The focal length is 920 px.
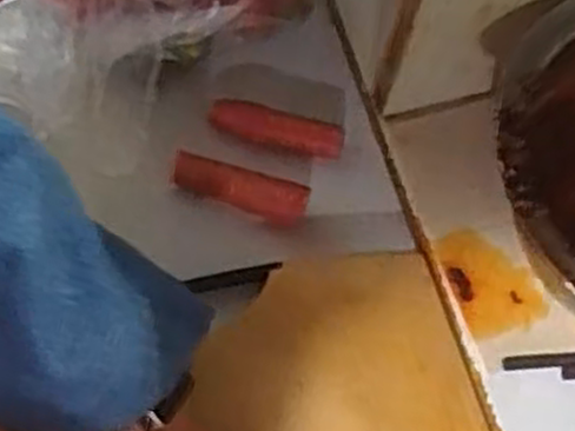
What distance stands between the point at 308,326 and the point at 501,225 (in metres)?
0.135

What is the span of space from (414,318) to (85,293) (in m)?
0.203

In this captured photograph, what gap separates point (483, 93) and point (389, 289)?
144 millimetres

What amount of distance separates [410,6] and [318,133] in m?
0.121

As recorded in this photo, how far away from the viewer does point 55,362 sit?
0.411 m

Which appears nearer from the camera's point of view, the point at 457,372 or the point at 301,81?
the point at 457,372

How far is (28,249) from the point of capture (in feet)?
1.303

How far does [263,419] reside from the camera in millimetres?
518

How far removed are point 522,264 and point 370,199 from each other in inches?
3.96

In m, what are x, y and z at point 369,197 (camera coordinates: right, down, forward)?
(0.052, -0.012, 0.589)

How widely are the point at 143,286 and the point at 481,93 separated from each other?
0.262 meters

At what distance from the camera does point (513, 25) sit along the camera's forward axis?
0.526 m

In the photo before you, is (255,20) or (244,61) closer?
(255,20)

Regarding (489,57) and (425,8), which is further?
(489,57)

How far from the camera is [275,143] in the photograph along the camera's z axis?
59.5 cm

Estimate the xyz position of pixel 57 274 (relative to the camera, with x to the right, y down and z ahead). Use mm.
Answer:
(-106, 27, 420)

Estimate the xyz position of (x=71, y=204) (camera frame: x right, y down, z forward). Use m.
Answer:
(-0.105, -0.005, 0.443)

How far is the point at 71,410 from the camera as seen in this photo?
1.398 ft

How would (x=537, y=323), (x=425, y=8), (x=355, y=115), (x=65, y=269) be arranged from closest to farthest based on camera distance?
(x=65, y=269)
(x=425, y=8)
(x=537, y=323)
(x=355, y=115)

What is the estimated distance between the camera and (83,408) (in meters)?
0.423

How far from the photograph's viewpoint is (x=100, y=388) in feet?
1.384

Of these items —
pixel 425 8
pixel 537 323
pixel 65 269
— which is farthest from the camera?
pixel 537 323

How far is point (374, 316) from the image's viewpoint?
538 millimetres
